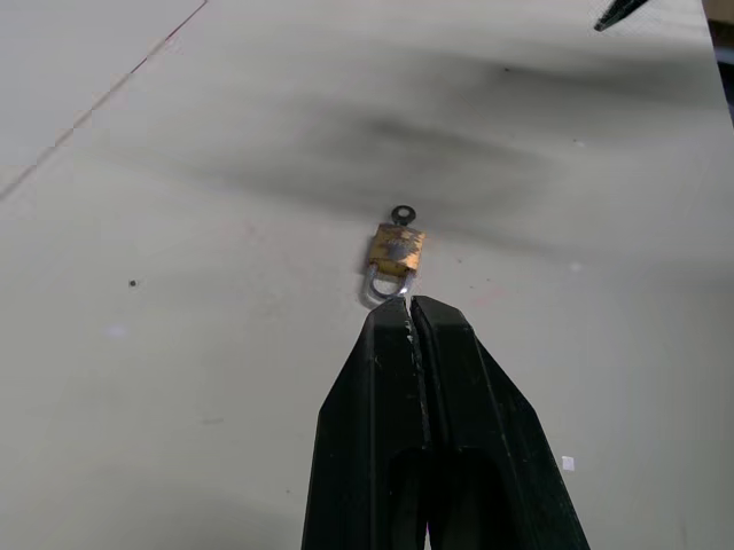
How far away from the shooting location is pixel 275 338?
0.185 metres

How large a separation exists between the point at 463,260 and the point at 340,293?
0.200ft

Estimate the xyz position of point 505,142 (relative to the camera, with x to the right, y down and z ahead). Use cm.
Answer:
(8.1, -8.0, 26.4)

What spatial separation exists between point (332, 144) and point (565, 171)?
133mm

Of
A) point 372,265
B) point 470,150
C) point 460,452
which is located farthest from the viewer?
point 470,150

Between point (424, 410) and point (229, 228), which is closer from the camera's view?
point (424, 410)

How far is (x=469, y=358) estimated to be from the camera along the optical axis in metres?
0.071

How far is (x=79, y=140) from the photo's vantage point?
0.823 ft

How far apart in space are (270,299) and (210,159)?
0.097m

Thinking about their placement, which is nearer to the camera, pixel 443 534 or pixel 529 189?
pixel 443 534

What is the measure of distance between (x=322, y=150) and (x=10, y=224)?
6.25 inches

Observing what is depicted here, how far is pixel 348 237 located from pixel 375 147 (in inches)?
2.66

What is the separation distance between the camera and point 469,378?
0.067 meters

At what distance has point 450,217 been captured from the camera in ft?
0.749

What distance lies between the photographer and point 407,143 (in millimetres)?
258

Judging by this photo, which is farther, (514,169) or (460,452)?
(514,169)

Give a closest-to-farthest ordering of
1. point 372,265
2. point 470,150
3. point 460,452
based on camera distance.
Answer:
point 460,452
point 372,265
point 470,150

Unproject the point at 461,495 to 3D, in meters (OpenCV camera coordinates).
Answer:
(0.013, 0.030, 0.061)

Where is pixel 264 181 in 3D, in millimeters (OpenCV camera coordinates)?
(-54, -50, 235)

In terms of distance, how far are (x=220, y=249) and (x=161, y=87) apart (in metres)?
0.143

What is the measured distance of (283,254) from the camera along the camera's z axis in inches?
8.27

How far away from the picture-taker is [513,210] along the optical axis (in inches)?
9.19

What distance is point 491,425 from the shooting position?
6.1 cm
